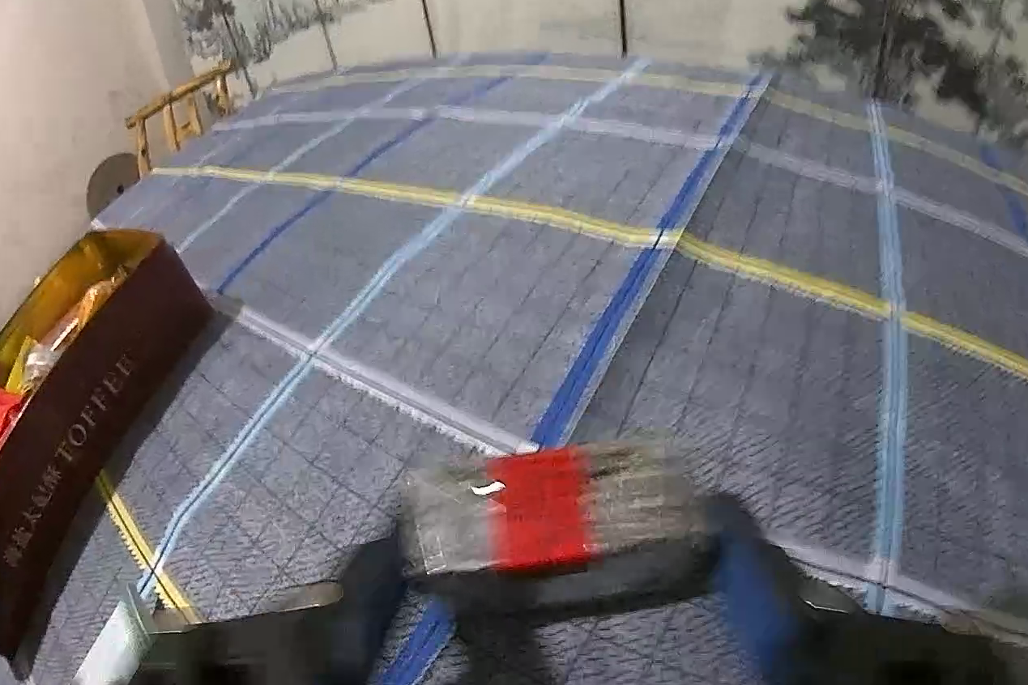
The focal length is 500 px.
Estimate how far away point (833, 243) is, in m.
0.195
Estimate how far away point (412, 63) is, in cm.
48.5
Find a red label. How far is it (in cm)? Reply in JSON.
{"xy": [539, 514], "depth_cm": 9.4}
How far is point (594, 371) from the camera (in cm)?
16.0
